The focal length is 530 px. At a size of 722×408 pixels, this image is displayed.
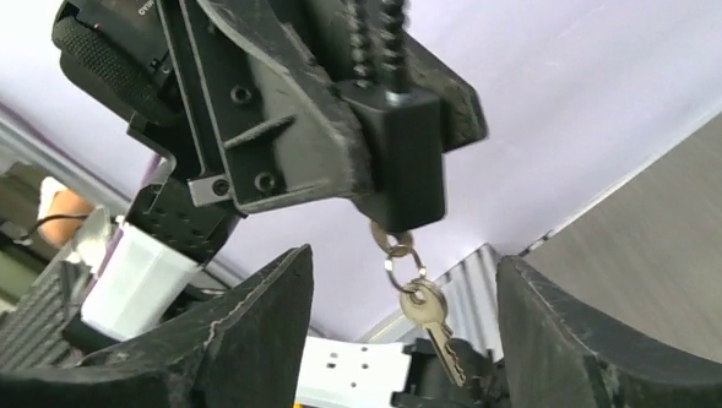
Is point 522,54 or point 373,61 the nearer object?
point 373,61

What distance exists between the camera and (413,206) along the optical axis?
0.122 meters

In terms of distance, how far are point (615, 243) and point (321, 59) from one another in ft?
1.639

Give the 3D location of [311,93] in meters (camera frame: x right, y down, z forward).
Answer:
(-0.011, -0.026, 0.125)

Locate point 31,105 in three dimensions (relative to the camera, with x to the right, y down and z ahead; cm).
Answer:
(-39.5, -11.8, 67.2)

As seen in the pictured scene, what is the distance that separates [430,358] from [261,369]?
36.8 centimetres

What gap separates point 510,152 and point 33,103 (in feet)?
1.944

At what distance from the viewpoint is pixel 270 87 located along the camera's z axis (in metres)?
0.164

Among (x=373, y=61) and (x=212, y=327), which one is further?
(x=373, y=61)

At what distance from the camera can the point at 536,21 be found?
0.601 meters

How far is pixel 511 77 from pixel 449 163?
136 millimetres

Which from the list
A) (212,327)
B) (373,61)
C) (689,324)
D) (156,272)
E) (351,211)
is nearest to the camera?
(212,327)

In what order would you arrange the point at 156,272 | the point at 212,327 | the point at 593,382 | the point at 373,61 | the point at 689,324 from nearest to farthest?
the point at 593,382 < the point at 212,327 < the point at 373,61 < the point at 156,272 < the point at 689,324

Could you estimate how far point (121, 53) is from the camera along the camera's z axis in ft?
0.830

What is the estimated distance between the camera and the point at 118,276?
1.252 ft

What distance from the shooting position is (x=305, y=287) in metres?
0.142

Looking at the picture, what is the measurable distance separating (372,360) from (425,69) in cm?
36.8

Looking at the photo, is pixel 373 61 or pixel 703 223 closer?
pixel 373 61

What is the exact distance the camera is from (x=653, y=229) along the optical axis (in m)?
0.537

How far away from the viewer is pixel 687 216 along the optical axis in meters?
0.518

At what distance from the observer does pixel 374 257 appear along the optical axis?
77.5cm

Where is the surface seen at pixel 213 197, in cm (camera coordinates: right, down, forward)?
(-5.0, -0.2, 18.8)

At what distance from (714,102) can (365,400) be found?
22.59 inches
